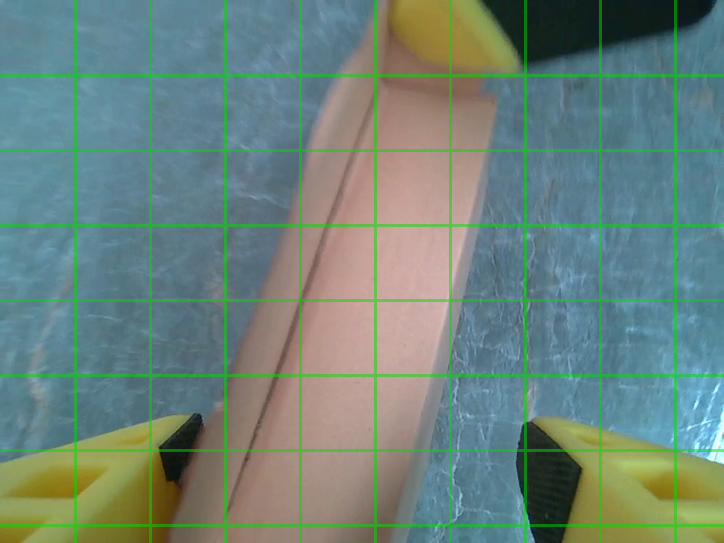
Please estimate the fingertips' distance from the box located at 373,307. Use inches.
approximately 1.4 inches
